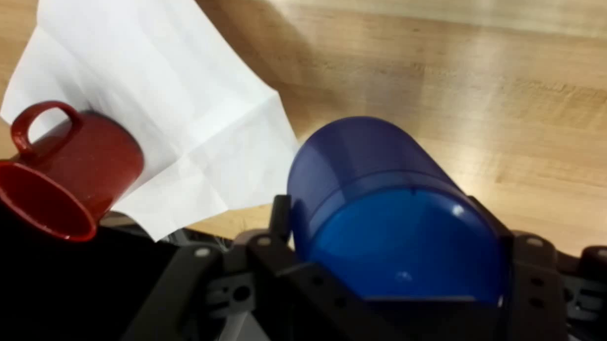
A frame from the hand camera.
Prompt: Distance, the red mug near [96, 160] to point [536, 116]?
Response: 0.320 m

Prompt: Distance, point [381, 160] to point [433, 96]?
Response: 0.111 m

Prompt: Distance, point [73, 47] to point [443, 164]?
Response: 0.291 m

